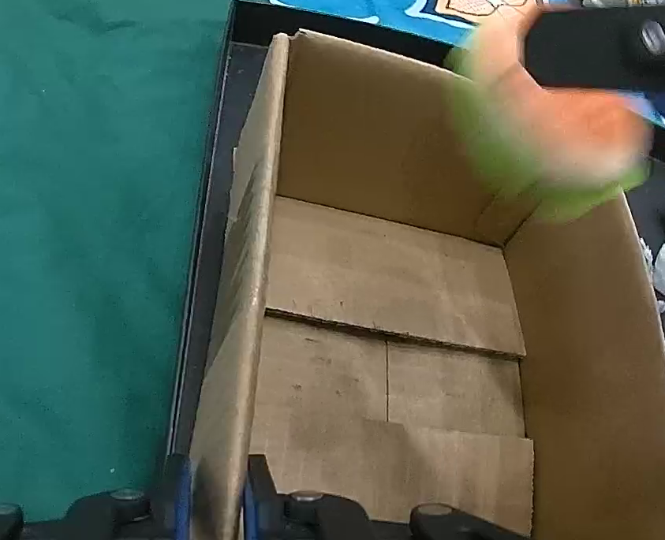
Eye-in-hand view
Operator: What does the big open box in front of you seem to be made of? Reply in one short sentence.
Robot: It seems to be made of brown corrugated cardboard.
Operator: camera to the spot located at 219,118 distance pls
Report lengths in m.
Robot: 0.309
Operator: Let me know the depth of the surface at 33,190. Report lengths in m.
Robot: 0.257
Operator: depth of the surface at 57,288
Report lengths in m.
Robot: 0.235
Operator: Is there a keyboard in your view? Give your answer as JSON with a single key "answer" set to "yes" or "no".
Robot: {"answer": "no"}
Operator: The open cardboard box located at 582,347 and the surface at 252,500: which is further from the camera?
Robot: open cardboard box located at 582,347
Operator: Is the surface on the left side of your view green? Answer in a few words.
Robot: Yes, it's green.
